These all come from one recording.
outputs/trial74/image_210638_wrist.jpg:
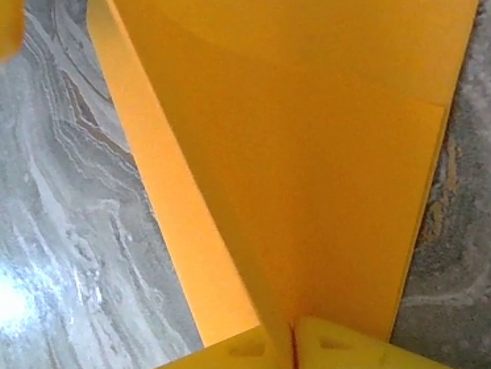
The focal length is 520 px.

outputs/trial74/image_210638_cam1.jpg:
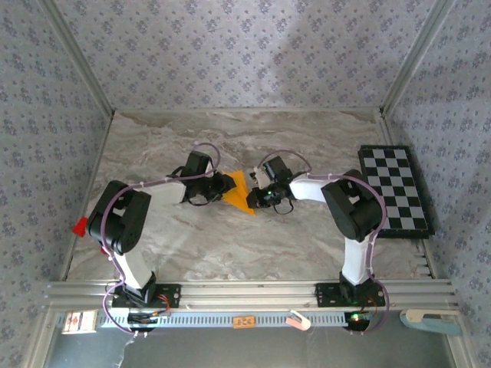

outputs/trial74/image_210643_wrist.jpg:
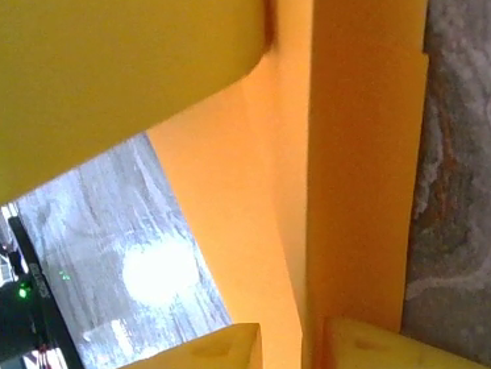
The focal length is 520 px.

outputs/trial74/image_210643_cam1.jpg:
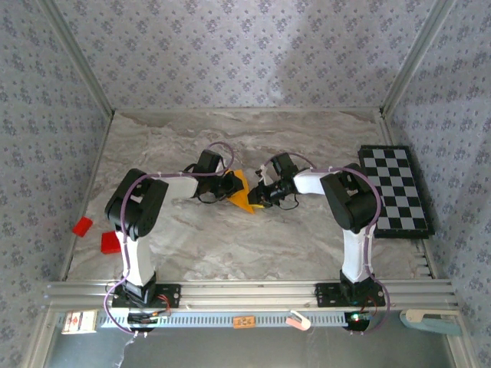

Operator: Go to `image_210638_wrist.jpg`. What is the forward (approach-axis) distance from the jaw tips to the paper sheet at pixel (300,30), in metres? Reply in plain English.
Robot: Close to 0.020 meters.
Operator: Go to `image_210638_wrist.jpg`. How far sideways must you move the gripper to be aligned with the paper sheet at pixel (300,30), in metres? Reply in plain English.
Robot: My estimate is 0.001 meters right.
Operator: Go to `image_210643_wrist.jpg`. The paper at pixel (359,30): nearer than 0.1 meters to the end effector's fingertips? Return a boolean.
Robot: True
